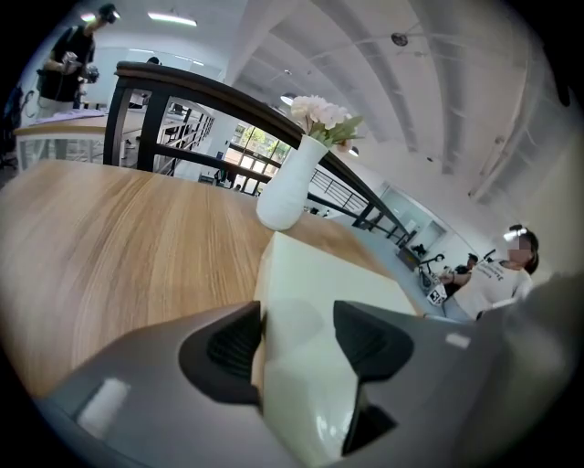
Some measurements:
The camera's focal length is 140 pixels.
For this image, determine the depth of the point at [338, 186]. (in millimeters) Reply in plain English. Estimated at 5713 millimetres.
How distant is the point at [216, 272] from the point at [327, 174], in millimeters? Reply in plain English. approx 6696 millimetres
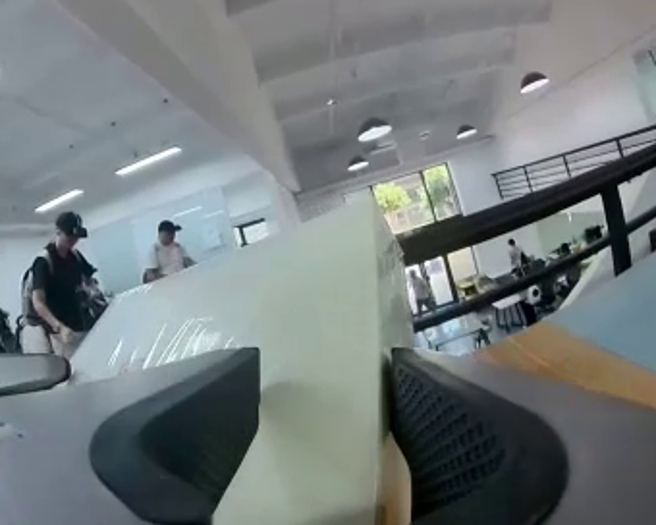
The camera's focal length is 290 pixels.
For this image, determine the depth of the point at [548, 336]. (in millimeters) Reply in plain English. Estimated at 507 millimetres.
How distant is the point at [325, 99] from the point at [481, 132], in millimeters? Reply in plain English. approx 4343 millimetres
